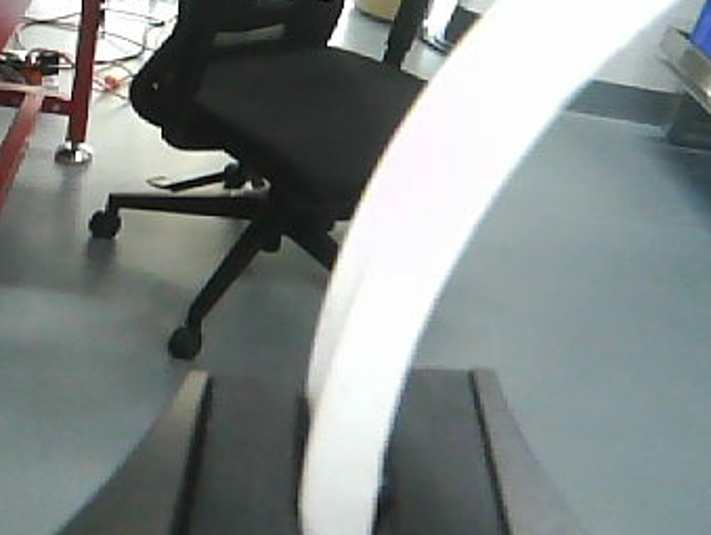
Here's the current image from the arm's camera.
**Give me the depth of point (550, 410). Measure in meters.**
1.898

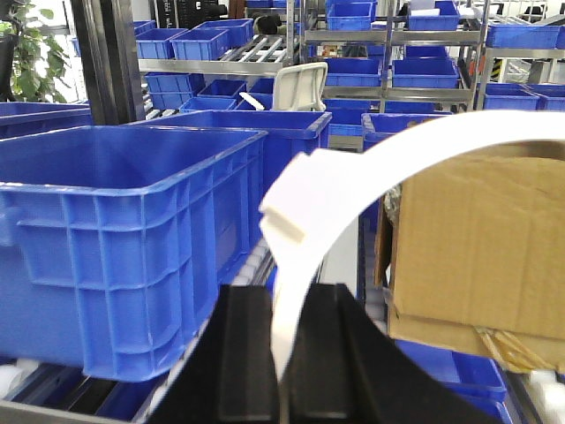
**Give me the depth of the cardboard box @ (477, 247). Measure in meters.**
0.388

